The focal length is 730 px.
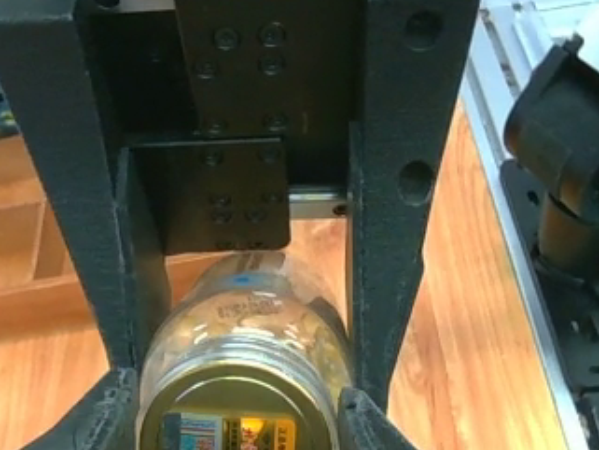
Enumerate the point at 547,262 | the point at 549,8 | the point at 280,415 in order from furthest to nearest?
1. the point at 549,8
2. the point at 547,262
3. the point at 280,415

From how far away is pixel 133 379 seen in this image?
13.9cm

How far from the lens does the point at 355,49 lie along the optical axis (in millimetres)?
168

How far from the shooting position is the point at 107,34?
0.545 ft

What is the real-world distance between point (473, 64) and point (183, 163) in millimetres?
530

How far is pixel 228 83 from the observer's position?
17.2cm

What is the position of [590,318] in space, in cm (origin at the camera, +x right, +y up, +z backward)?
(17.8, -5.8, -45.7)

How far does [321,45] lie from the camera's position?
0.167 meters

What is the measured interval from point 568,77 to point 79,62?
31.8cm

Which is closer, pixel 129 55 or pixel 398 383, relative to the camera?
pixel 129 55

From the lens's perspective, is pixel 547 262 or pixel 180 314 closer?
pixel 180 314

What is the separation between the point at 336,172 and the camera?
0.669 ft

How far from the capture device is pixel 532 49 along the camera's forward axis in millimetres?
678

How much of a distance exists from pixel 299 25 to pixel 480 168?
438 mm

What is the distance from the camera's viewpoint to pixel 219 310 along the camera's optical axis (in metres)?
0.159

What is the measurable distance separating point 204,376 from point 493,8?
66.8 centimetres

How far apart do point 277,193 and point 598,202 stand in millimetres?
255

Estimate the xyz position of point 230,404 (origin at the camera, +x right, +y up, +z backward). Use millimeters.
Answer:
(-13, -34, -135)

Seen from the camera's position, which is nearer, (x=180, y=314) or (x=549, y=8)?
(x=180, y=314)

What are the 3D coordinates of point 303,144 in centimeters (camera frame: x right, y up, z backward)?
(0.1, 2.0, -19.2)

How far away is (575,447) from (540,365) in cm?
5.6

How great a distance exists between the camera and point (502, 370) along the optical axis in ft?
1.483

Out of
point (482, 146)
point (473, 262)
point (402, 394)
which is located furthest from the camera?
point (482, 146)
